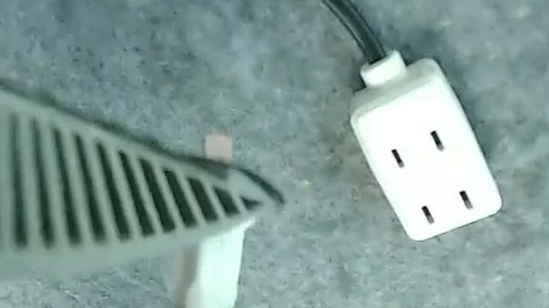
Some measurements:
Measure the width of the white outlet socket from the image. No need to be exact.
3 cm
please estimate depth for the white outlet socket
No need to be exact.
17 cm
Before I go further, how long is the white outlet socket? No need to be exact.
6 cm
